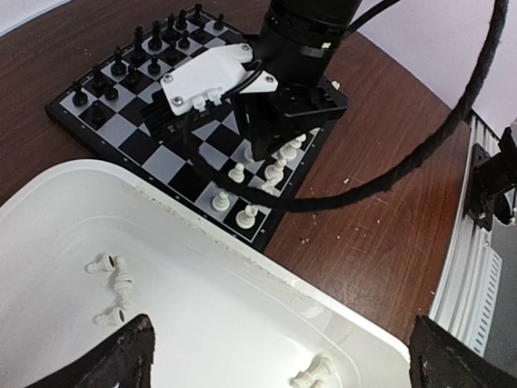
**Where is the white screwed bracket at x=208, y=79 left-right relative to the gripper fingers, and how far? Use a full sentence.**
Relative to the jaws, the side-to-side position of the white screwed bracket at x=208, y=79 is 5.1 centimetres left.

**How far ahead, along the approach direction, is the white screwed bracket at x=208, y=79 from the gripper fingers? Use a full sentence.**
The axial distance from the jaws to the white screwed bracket at x=208, y=79 is 14.1 centimetres.

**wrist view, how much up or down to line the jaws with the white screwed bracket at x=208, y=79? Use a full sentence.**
Looking through the wrist camera, the vertical separation between the gripper's forward line and the white screwed bracket at x=208, y=79 is 6.7 centimetres up.

